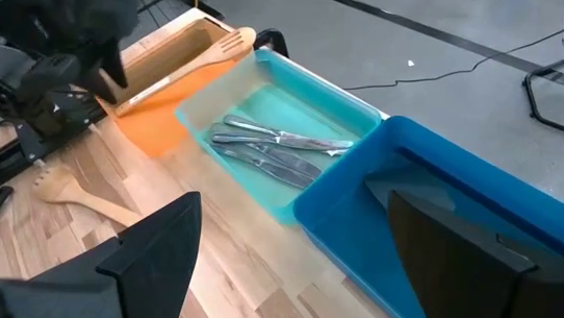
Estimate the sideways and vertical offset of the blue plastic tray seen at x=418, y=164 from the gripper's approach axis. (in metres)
Right: 0.181 m and down: 0.118 m.
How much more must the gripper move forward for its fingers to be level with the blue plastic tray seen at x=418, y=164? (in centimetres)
29.7 cm.
